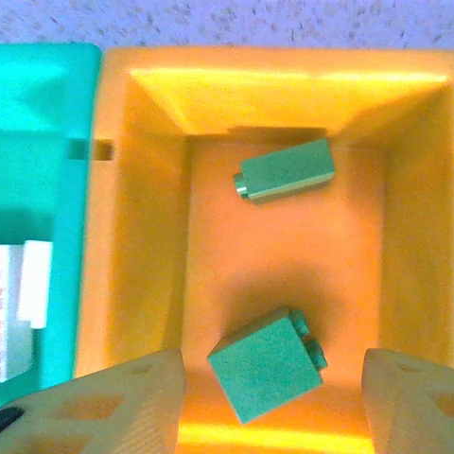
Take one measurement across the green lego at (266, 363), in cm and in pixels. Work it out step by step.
Real size ≈ 4.5 cm
Endpoints: (222, 386), (313, 339)
Apparent size = √((313 − 222)² + (386 − 339)²) = 102 px
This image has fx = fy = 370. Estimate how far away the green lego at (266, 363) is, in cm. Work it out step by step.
Distance = focal length × real size ÷ apparent size = 370 × 4.5 ÷ 102 = 16.3 cm
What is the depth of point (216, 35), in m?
0.197
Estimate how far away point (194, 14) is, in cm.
19.9
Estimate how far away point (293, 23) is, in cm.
19.5
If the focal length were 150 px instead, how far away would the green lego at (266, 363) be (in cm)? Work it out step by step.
Distance = focal length × real size ÷ apparent size = 150 × 4.5 ÷ 102 = 6.6 cm
